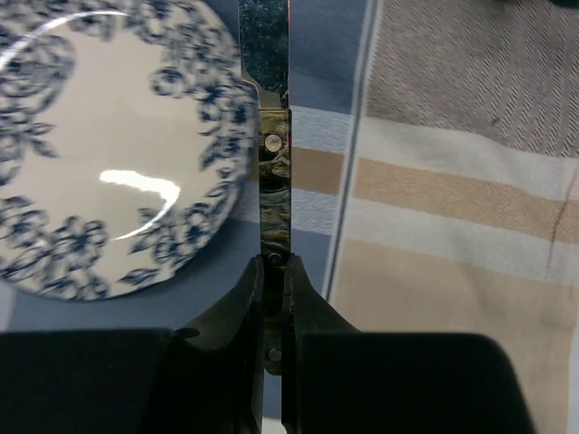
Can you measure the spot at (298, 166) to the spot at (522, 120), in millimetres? 143mm or so.
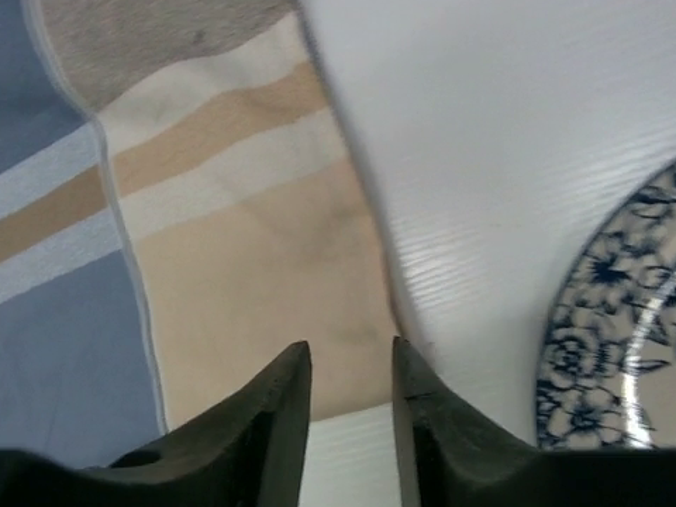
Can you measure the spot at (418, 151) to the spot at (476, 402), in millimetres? 114mm or so.
